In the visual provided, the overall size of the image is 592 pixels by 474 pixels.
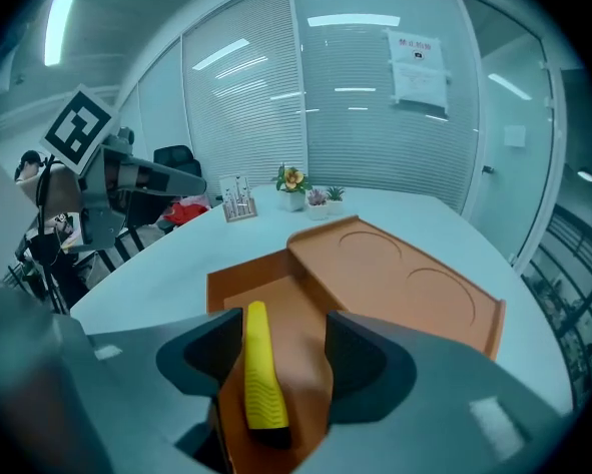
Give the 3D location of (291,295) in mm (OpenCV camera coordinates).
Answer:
(-5, 82, 205)

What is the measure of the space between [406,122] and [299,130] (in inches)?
24.46

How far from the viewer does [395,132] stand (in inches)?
26.11

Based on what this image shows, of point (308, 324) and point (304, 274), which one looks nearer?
point (308, 324)

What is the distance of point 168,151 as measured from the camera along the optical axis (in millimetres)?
884

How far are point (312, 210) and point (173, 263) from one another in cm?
36.5

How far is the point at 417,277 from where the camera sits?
0.451 ft

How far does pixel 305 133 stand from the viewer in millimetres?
813

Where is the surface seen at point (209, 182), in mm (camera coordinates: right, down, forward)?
(-816, -522, 1281)

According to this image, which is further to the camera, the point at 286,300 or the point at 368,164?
the point at 368,164

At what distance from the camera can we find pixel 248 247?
0.323m

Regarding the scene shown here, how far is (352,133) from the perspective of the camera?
0.752m

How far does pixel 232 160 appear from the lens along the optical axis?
1.086 m

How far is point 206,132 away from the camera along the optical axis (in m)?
1.017

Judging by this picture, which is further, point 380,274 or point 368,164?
point 368,164

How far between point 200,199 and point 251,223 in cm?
95.4

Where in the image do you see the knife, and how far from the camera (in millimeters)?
(257, 371), 105 millimeters

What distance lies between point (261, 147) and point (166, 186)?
40.58 inches
